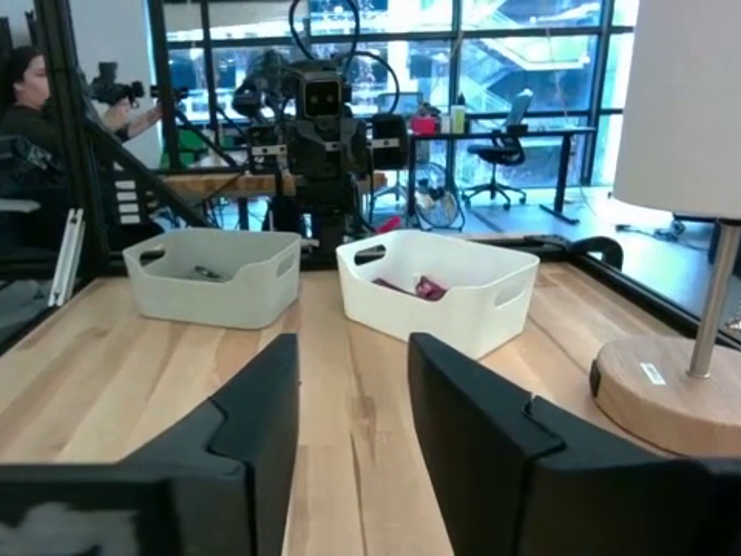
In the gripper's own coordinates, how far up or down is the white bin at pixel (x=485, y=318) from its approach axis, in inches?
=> down by 6
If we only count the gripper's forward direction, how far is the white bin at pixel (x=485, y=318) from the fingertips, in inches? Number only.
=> 13
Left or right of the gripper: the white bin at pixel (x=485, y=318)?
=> right
